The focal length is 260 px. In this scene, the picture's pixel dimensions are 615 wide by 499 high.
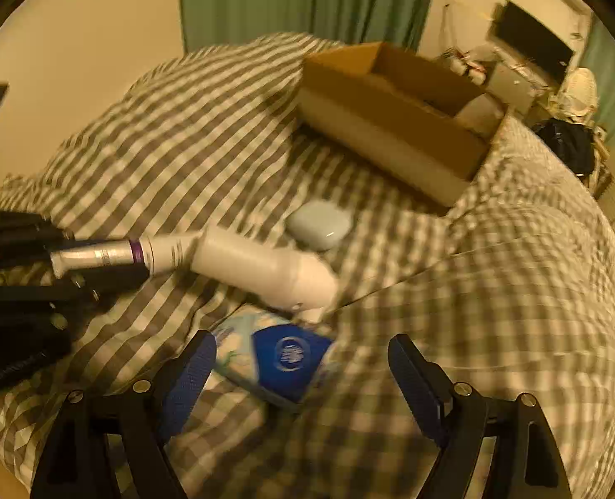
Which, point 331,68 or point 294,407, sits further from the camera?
point 331,68

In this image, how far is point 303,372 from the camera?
13.3 cm

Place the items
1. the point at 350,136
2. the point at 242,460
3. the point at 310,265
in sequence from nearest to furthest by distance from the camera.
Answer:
the point at 242,460 < the point at 310,265 < the point at 350,136

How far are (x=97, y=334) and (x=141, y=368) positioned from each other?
0.04 metres

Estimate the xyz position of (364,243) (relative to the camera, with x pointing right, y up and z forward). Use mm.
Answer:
(50, 5, 223)

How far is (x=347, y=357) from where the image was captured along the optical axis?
15.6cm

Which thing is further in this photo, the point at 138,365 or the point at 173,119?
the point at 173,119

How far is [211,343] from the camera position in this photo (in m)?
0.10

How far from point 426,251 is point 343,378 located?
14.3 centimetres

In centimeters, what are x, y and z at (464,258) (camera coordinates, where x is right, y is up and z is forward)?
(12.8, -0.6, 18.3)

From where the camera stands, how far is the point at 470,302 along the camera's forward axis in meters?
0.14

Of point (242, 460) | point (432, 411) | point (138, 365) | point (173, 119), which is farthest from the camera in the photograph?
point (173, 119)

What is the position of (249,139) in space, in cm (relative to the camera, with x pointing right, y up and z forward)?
(-6.0, 11.5, 24.7)

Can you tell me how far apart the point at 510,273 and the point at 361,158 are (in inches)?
7.77

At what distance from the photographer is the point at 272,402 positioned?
0.416 feet

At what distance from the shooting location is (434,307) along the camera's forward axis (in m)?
0.15

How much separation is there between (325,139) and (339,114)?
0.153ft

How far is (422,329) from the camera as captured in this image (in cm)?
14.8

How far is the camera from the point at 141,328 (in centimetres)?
13.7

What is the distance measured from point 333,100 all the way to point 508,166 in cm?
28.3

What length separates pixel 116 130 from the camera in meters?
0.15

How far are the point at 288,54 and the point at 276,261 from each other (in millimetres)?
368
